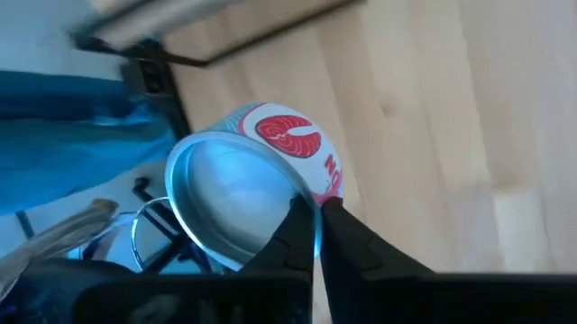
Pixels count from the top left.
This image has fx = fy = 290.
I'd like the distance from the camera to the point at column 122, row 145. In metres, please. It's 0.900 m away.
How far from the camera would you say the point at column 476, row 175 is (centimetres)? It's about 32.0 cm away.
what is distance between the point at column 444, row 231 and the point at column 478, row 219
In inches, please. About 1.5 in.
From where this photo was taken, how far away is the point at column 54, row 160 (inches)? About 28.4 in.
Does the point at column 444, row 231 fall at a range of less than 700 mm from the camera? yes
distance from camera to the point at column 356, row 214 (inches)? It's 14.2 in away.
